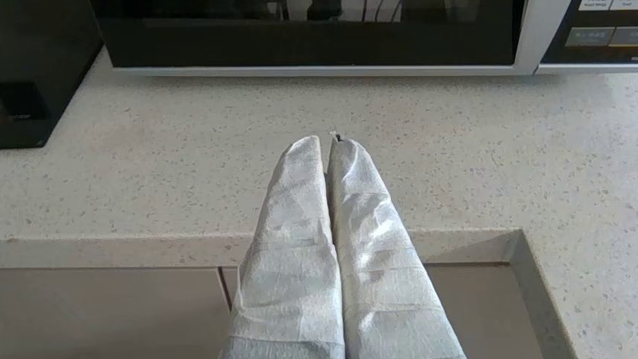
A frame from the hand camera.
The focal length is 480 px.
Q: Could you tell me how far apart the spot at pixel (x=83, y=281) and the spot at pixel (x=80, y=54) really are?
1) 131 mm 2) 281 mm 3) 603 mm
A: 2)
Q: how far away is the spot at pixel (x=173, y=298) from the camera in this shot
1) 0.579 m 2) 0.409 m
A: 2)
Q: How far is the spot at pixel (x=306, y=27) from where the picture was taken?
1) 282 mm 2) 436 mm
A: 2)
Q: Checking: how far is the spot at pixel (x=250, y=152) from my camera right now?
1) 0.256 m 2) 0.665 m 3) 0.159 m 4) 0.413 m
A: 4)
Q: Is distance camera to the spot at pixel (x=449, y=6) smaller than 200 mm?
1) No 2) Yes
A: 1)
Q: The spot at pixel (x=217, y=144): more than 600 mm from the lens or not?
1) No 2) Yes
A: 1)
